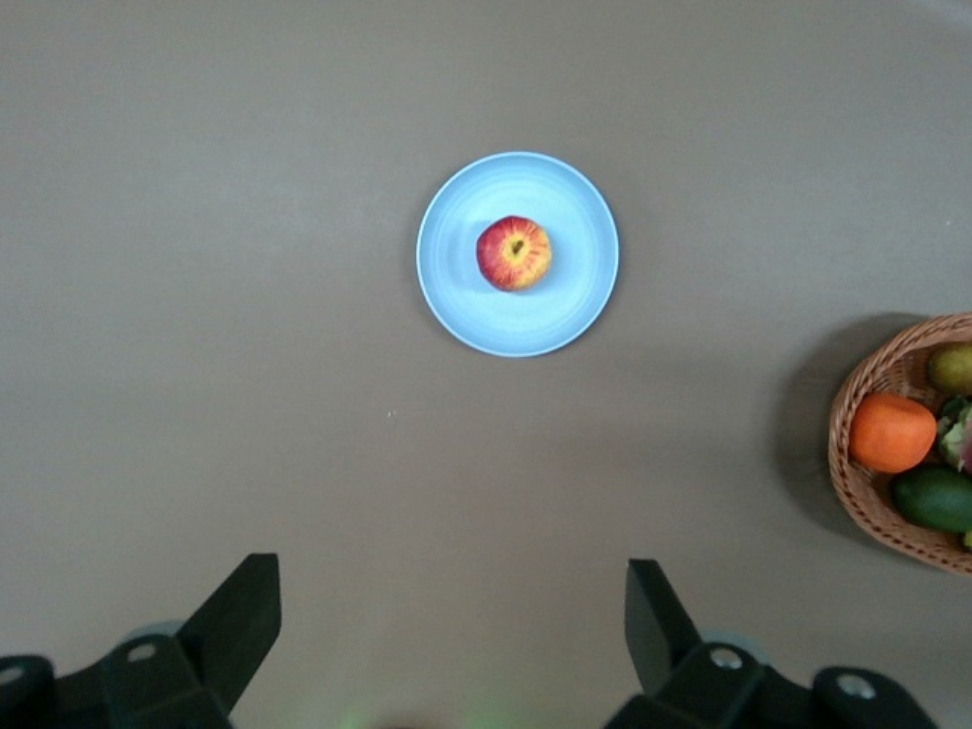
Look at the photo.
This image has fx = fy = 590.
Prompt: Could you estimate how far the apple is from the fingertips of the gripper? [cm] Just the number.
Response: 40.6

